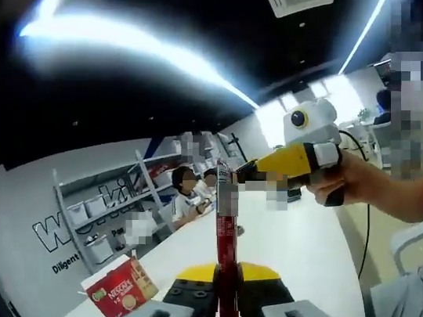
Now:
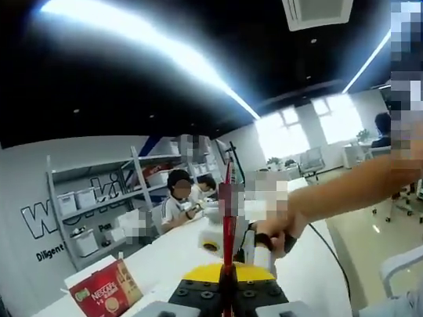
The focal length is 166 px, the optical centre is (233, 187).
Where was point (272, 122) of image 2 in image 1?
[272, 110]
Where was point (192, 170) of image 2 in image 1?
[198, 166]
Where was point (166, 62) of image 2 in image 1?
[158, 63]
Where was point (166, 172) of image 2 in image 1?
[171, 171]
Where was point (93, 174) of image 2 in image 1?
[100, 182]
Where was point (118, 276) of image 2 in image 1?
[133, 274]
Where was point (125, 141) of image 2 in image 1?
[128, 146]
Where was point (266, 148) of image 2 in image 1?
[269, 136]
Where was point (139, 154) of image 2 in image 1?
[143, 157]
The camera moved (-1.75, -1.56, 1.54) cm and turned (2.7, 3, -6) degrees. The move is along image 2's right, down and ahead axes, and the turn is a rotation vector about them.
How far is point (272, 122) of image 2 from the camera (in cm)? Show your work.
Match in image 1: (272, 110)
Lens distortion: too large to triangulate
Depth ≈ 506.8 cm
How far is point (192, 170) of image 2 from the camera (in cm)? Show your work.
Match in image 1: (198, 166)
Lens distortion: small
Corrected for the turn = (198, 166) rotated by (-2.7, -3, 6) degrees = (191, 170)
Disparity in x = 191 - 192 = -1 px, too small to triangulate
Depth ≈ 382.7 cm
